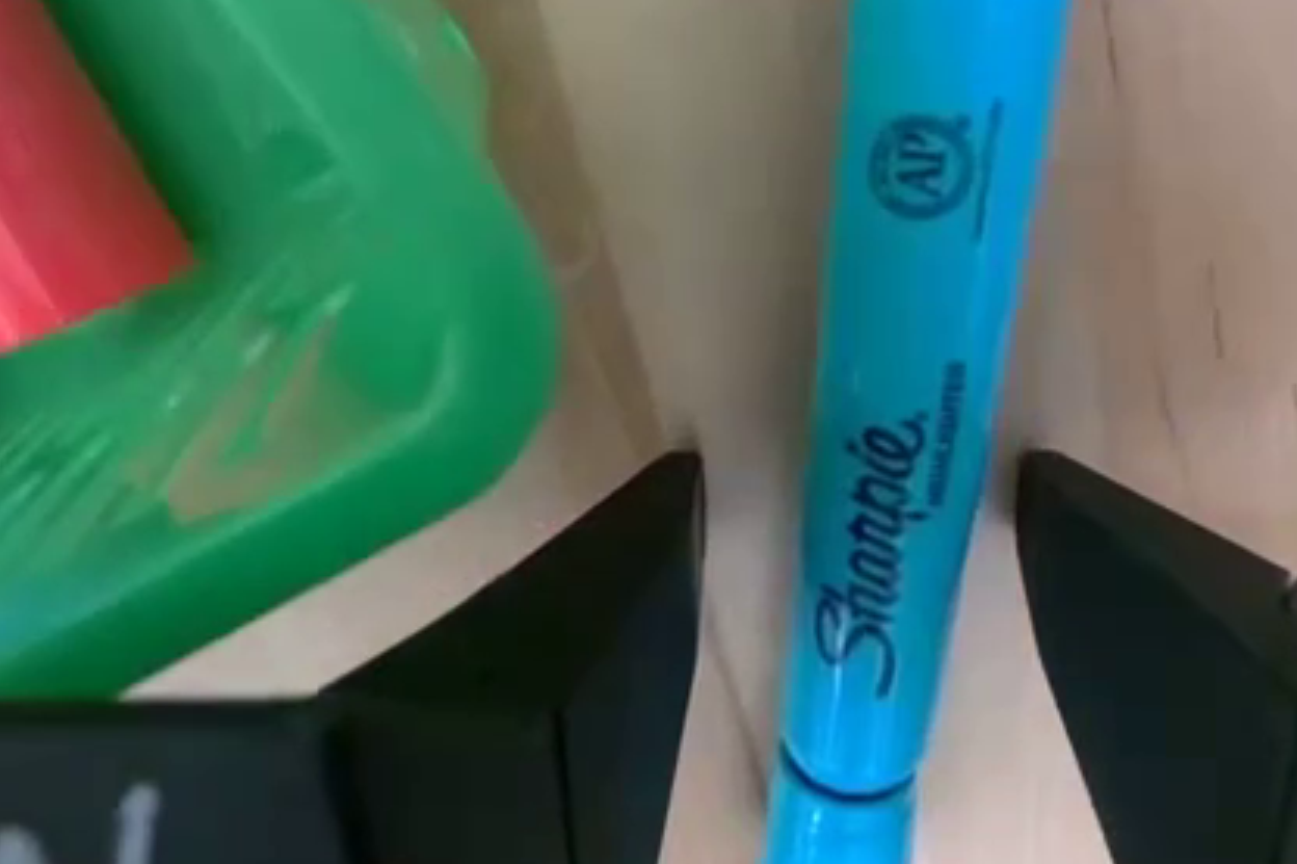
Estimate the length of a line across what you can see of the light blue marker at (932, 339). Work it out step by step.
Physical size ~ 1.7 cm
Endpoints: (819, 327), (1008, 348)
Apparent size = sqrt((1008 - 819)**2 + (348 - 327)**2) = 190 px
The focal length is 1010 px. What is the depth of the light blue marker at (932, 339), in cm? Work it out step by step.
Depth = focal length * physical size / apparent size = 1010 * 1.7 / 190 = 9.0 cm
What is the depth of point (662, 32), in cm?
9.3
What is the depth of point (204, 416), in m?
0.10
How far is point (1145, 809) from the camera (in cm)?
7.8
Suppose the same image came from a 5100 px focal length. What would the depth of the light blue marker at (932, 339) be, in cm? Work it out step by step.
Depth = focal length * physical size / apparent size = 5100 * 1.7 / 190 = 45.6 cm
